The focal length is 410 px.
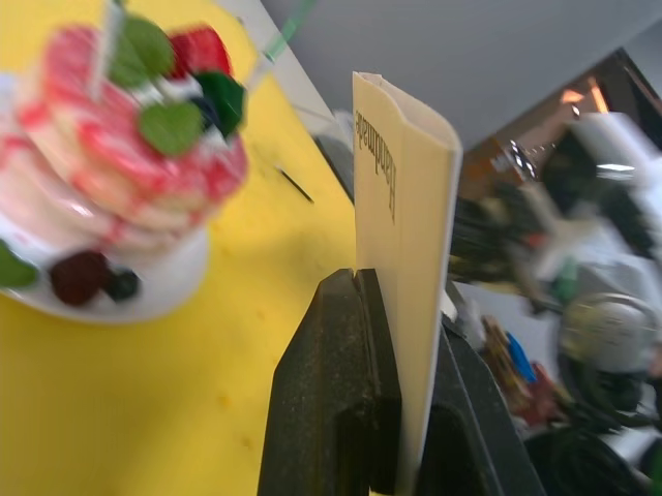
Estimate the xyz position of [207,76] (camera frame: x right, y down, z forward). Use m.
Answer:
(-0.042, -0.058, 0.142)

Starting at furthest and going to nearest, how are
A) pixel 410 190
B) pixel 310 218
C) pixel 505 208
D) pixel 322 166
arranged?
pixel 322 166
pixel 310 218
pixel 505 208
pixel 410 190

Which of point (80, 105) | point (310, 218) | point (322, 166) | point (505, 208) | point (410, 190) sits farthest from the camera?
point (322, 166)

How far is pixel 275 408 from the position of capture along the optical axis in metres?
0.059

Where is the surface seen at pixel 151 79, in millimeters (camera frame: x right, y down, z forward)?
(-59, -55, 136)

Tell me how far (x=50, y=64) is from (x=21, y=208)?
1.82 inches

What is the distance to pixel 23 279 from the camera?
0.127 meters

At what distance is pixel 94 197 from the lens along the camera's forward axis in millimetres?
124

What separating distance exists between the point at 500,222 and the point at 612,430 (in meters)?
0.215

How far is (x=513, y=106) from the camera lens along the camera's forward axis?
0.901 metres

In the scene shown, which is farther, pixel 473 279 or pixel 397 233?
pixel 473 279

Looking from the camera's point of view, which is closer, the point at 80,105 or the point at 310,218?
the point at 80,105

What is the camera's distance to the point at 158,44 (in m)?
0.138

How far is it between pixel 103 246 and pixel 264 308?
105mm

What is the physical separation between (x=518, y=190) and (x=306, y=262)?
148 mm

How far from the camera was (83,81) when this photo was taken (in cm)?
12.7

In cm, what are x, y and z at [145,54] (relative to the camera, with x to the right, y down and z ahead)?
(-6.1, -6.3, 13.6)

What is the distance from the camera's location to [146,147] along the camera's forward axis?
0.398ft

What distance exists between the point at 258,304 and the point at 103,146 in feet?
0.425

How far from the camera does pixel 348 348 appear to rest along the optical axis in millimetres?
63

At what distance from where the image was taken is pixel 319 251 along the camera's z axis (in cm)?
32.3

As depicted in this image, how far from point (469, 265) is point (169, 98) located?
0.573 feet
